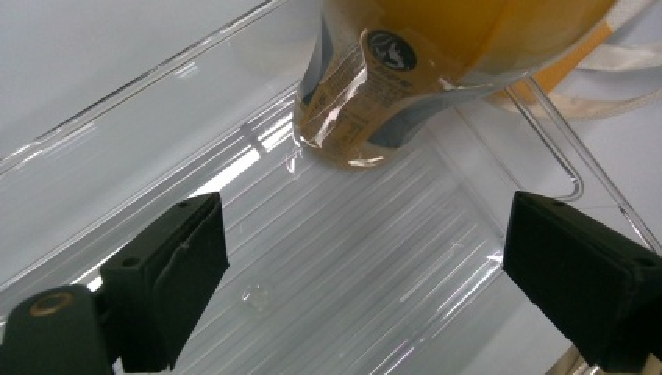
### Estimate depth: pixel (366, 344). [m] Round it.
0.17

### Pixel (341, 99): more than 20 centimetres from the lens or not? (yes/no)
no

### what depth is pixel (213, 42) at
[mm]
178

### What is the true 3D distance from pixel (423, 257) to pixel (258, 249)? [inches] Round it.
3

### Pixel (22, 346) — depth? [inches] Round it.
2

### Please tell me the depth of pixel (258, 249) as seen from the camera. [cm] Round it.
17

